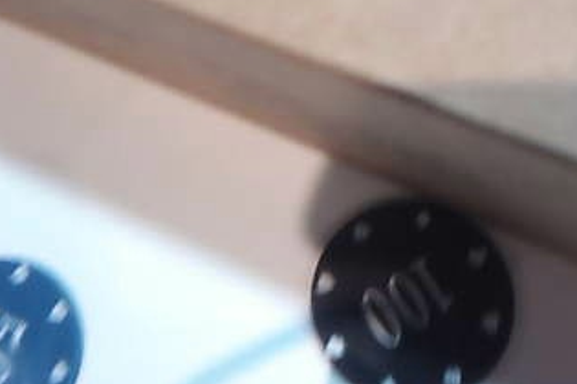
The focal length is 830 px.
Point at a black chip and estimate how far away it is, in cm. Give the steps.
Position in the image: (411, 284)
Endpoints: (312, 300), (513, 300)
Size in pixels = 513 − 312 = 201 px
Physical size ≈ 3.9 cm
Depth = focal length × physical size / size in pixels = 830 × 3.9 / 201 = 16.1 cm
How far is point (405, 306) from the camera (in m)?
0.160
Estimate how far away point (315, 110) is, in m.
0.136
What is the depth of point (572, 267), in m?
0.157
